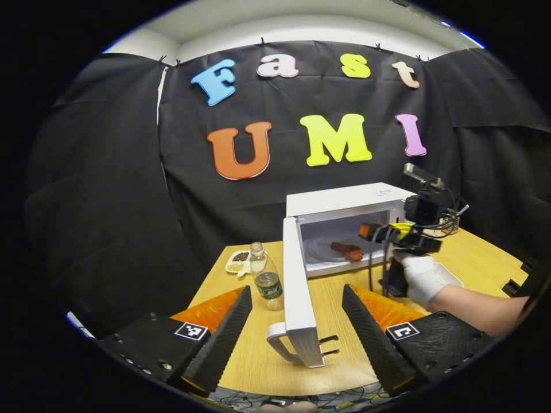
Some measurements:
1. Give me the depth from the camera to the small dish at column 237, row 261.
65.1 cm.
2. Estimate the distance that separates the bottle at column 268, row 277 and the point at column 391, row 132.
97.3 cm.
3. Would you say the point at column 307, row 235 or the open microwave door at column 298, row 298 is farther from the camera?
The point at column 307, row 235.
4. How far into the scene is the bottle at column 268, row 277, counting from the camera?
38.1 cm.
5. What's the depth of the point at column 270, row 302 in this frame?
39.6 cm.
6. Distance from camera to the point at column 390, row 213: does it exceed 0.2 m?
Yep.
